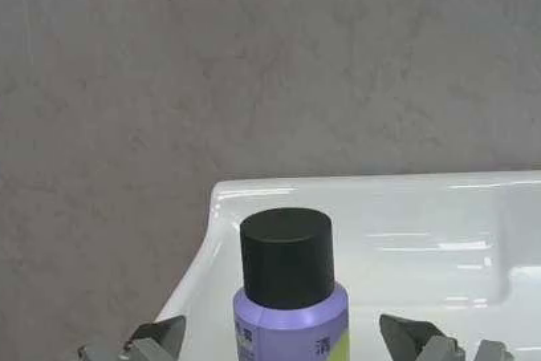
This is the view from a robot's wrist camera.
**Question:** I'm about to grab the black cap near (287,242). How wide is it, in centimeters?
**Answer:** 3.1 centimeters.

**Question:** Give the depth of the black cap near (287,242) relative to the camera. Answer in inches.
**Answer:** 6.9 inches.

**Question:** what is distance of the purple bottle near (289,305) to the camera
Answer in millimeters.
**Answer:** 179 millimeters.

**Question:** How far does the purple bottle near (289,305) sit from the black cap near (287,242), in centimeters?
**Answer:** 2.2 centimeters.

